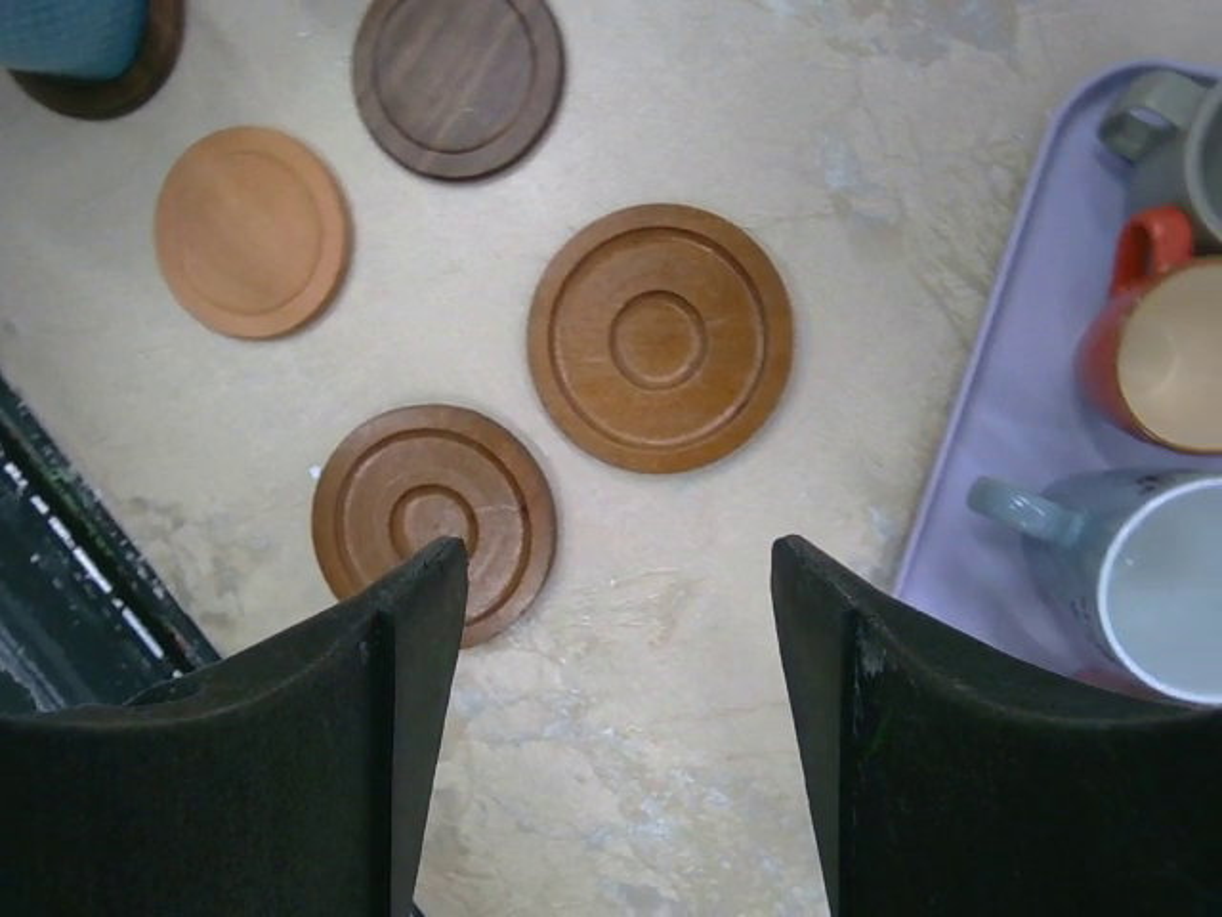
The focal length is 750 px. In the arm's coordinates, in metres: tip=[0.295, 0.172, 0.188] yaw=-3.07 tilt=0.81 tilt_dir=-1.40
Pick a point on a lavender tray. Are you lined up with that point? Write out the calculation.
Lavender tray: pixel (1011, 440)
Spot straight below the gripper: (663, 470)
Offset right in the image ≈ 0.141 m
Offset up in the image ≈ 0.012 m
Image right, in the arm's axes = (cos(yaw), sin(yaw)) = (cos(-3.07), sin(-3.07)) = (-0.997, -0.072)
Image up, in the arm's axes = (-sin(yaw), cos(yaw)) = (0.072, -0.997)
Move = offset right × image right + offset up × image up = 0.141 × (-0.997, -0.072) + 0.012 × (0.072, -0.997) = (-0.140, -0.022) m
New position = tip + move = (0.295, 0.172) + (-0.140, -0.022) = (0.155, 0.150) m
Length of the move = √((-0.140)² + (-0.022)²) = 0.142 m
Lined up (within 0.02 m)? 0.142 ≥ 0.02, so no
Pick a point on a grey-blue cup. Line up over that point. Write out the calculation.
Grey-blue cup: pixel (1156, 581)
Spot straight below the gripper: (663, 470)
Offset right in the image ≈ 0.190 m
Offset up in the image ≈ -0.042 m
Image right, in the arm's axes = (cos(yaw), sin(yaw)) = (cos(-3.07), sin(-3.07)) = (-0.997, -0.072)
Image up, in the arm's axes = (-sin(yaw), cos(yaw)) = (0.072, -0.997)
Move = offset right × image right + offset up × image up = 0.190 × (-0.997, -0.072) + (-0.042) × (0.072, -0.997) = (-0.192, 0.028) m
New position = tip + move = (0.295, 0.172) + (-0.192, 0.028) = (0.103, 0.200) m
Length of the move = √((-0.192)² + 0.028²) = 0.194 m
Lined up before the move (within 0.02 m)? 0.194 ≥ 0.02, so no
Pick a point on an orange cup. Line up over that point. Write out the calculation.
Orange cup: pixel (1146, 354)
Spot straight below the gripper: (663, 470)
Offset right in the image ≈ 0.171 m
Offset up in the image ≈ 0.044 m
Image right, in the arm's axes = (cos(yaw), sin(yaw)) = (cos(-3.07), sin(-3.07)) = (-0.997, -0.072)
Image up, in the arm's axes = (-sin(yaw), cos(yaw)) = (0.072, -0.997)
Move = offset right × image right + offset up × image up = 0.171 × (-0.997, -0.072) + 0.044 × (0.072, -0.997) = (-0.167, -0.056) m
New position = tip + move = (0.295, 0.172) + (-0.167, -0.056) = (0.128, 0.116) m
Length of the move = √((-0.167)² + (-0.056)²) = 0.176 m
Lined up before the move (within 0.02 m)? 0.176 ≥ 0.02, so no
